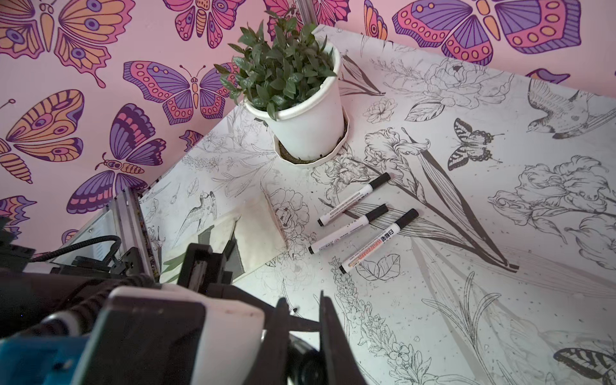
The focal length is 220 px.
Question: Which is the more faraway one, the spot at (513, 41) or the spot at (211, 81)? Reply in plain English.
Answer: the spot at (211, 81)

Question: Which is the more faraway one, the spot at (325, 271) or the spot at (68, 205)? Reply in plain English.
Answer: the spot at (68, 205)

Question: Which is the more faraway one, the spot at (180, 255) or the spot at (327, 66)? Reply in plain English.
Answer: the spot at (180, 255)

Question: What distance is the spot at (234, 117) from the camera at in centimeters? Reply in plain English.
Answer: Maybe 59.7 cm.

